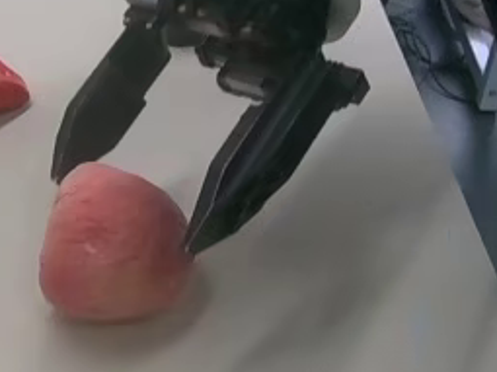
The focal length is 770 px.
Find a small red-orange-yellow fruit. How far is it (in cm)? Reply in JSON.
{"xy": [115, 261], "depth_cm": 27.2}
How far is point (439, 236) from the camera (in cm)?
34.2
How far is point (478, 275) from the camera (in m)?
0.32
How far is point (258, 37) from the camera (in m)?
0.27
